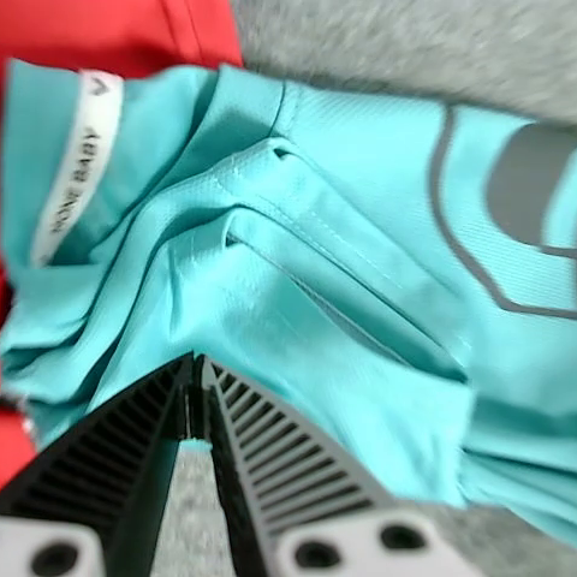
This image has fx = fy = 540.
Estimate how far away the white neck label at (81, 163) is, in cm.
15.4
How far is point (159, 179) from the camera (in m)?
0.166
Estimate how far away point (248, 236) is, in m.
0.163
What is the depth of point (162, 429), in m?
0.106
